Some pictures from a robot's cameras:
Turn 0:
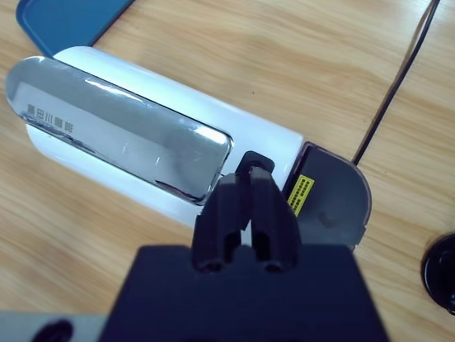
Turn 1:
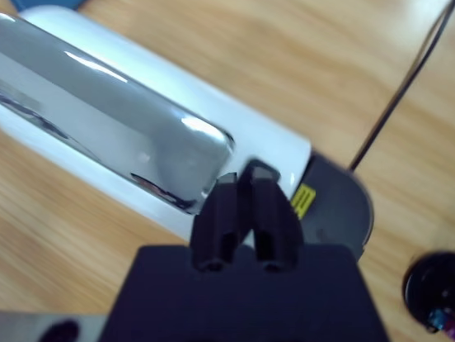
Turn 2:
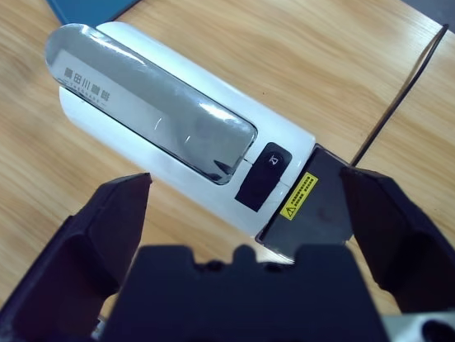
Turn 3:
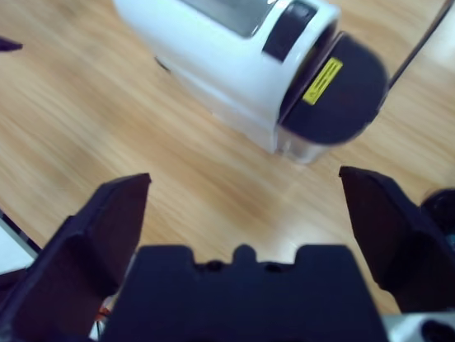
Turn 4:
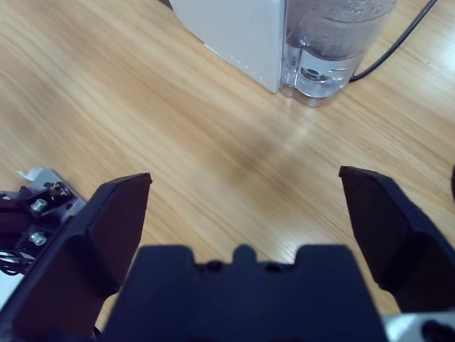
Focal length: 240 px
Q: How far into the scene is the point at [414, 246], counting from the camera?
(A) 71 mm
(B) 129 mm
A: A
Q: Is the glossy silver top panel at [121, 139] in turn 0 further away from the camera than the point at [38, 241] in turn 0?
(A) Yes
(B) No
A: B
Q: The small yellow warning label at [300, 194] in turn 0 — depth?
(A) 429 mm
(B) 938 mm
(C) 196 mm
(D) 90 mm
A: C
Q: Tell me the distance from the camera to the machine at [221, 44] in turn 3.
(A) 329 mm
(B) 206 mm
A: B
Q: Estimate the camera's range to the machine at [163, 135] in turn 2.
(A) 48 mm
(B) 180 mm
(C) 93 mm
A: B
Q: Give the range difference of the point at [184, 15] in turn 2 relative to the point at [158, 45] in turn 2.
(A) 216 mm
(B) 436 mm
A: A
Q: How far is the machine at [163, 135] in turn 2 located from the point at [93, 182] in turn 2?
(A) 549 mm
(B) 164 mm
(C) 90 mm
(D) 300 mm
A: D
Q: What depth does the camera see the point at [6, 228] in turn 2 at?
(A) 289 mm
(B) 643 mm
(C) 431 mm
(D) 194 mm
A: C
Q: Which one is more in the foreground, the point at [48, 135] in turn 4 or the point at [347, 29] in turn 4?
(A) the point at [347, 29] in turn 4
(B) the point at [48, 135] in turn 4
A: A
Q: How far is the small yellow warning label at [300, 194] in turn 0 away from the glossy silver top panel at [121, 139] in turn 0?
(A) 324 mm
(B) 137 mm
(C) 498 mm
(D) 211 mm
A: B
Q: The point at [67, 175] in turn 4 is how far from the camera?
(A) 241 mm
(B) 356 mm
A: B
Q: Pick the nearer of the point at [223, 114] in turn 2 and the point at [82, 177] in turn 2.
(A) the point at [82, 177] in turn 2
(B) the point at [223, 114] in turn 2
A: B
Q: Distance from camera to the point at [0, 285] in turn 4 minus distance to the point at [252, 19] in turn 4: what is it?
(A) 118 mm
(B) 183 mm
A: A
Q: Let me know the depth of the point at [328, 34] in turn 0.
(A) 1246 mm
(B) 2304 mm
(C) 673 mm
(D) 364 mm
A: D
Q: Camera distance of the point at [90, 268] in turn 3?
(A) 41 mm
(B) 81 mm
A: B
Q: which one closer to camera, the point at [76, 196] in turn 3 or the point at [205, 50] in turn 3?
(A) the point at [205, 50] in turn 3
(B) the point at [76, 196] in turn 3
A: A
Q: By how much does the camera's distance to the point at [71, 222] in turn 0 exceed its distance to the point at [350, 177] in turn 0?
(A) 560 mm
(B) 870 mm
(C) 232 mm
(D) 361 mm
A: C
